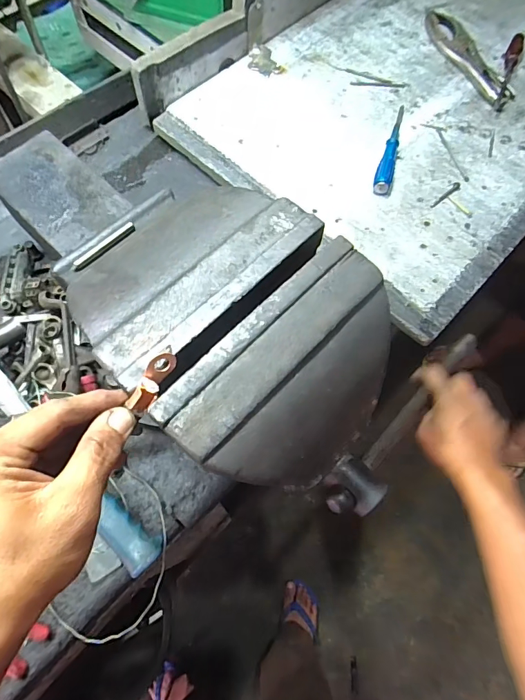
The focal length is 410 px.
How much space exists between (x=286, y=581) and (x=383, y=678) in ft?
1.277

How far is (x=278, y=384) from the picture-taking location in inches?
10.92

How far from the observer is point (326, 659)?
115.1cm

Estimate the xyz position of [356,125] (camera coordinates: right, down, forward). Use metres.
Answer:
(0.164, -0.391, 0.713)

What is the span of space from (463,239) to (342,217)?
0.623 ft

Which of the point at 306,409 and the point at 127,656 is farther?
the point at 127,656

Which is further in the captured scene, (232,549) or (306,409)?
(232,549)

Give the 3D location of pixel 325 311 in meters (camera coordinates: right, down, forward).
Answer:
(0.046, -0.028, 0.297)

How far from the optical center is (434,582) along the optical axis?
122.8 cm

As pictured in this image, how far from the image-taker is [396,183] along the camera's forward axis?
0.672 m

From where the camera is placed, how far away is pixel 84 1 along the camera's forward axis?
40.42 inches

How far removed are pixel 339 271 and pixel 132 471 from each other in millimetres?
363

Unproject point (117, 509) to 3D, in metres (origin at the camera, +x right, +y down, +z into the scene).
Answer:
(-0.156, 0.171, 0.439)

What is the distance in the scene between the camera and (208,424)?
0.265m

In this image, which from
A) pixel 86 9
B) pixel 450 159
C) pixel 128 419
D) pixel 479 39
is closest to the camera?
pixel 128 419

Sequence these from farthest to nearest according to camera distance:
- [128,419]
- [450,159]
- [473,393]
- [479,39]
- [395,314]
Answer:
1. [479,39]
2. [450,159]
3. [395,314]
4. [473,393]
5. [128,419]

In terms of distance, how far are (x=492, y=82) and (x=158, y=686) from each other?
5.190 ft

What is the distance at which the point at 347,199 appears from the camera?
65.2cm

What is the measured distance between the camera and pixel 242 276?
304 mm

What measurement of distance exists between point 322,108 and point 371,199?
21.5cm

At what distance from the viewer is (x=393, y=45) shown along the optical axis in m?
0.801

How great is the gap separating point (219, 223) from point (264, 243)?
0.048 m

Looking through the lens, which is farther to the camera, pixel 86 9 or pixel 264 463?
pixel 86 9
